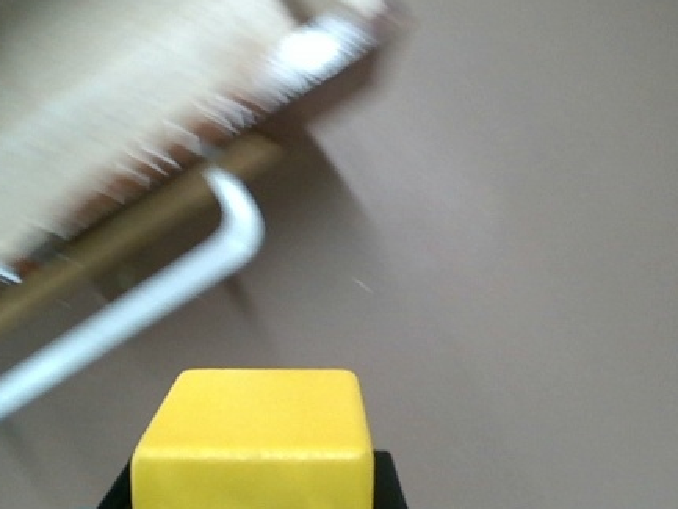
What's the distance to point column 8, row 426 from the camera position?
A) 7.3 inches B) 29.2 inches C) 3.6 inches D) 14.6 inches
D)
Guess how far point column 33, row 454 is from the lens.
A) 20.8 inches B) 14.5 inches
B)
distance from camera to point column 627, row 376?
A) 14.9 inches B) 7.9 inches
A)
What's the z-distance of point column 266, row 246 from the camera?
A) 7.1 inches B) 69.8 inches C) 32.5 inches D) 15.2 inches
D)
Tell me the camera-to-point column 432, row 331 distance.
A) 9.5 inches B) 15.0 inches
B)
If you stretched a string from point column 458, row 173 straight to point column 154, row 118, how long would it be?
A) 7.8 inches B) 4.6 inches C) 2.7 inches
A)
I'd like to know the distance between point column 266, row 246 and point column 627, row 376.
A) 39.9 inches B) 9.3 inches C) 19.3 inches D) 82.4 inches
B)
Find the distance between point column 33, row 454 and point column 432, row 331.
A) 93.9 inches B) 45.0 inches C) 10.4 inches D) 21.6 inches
C)
